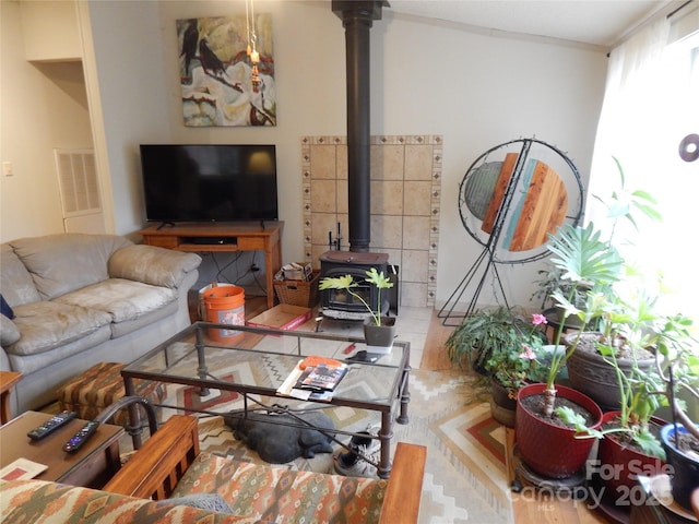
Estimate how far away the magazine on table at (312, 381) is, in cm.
172.1
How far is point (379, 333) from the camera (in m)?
2.004
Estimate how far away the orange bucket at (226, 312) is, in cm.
308.4
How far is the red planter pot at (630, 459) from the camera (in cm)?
161.9
